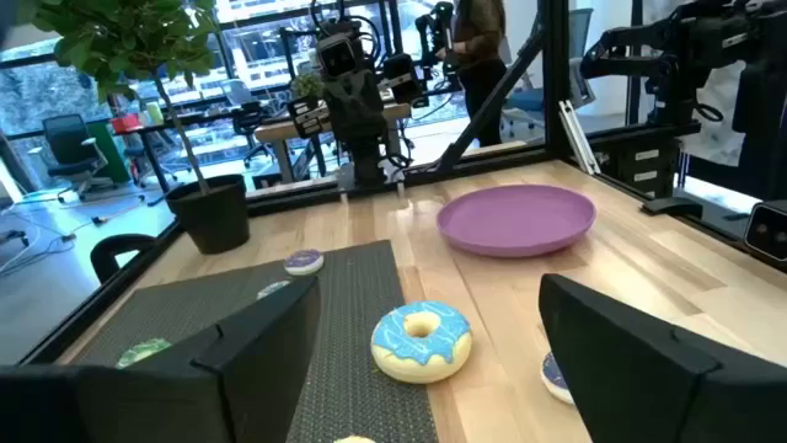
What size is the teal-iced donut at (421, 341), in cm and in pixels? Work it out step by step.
Real span: about 8.0 cm
Edges: (370, 342), (471, 342)
Span in pixels = 471 - 370 = 101 px
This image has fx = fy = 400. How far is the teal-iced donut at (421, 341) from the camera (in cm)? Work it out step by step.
Depth = focal length * real span / span in pixels = 400 * 8.0 / 101 = 31.7 cm
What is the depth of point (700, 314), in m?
0.319
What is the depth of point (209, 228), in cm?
58.9
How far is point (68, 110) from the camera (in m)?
4.031
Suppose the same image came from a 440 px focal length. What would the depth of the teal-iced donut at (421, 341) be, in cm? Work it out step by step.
Depth = focal length * real span / span in pixels = 440 * 8.0 / 101 = 34.9 cm
